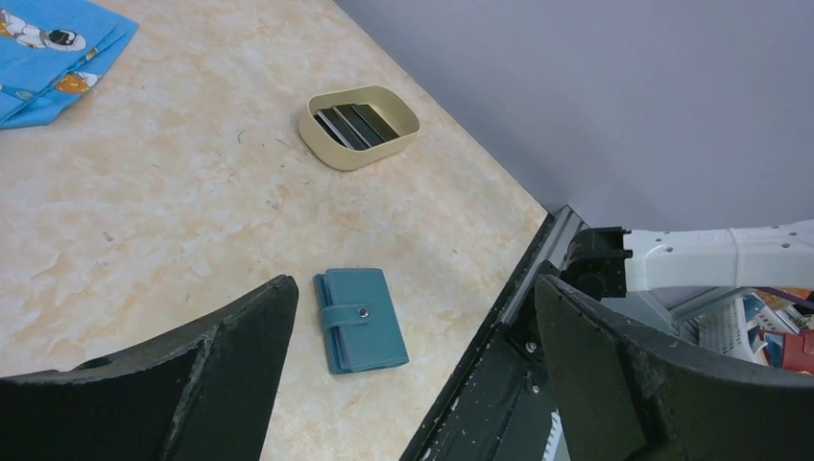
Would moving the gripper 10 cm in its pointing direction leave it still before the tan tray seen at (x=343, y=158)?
Yes.

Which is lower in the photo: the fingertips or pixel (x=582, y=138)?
The fingertips.

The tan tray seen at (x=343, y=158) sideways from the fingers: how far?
Left: 8.9 cm.

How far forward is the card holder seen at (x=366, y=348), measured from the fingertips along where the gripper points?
Around 8.5 cm.

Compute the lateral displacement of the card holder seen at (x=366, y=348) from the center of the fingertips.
Left: 4.5 cm.

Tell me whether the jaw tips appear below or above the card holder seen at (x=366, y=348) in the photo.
Above.

